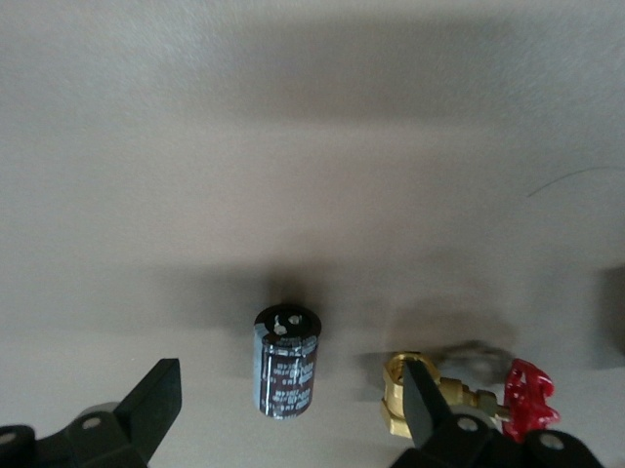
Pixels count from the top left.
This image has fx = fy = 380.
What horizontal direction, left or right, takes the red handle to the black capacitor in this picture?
left

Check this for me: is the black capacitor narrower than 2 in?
yes

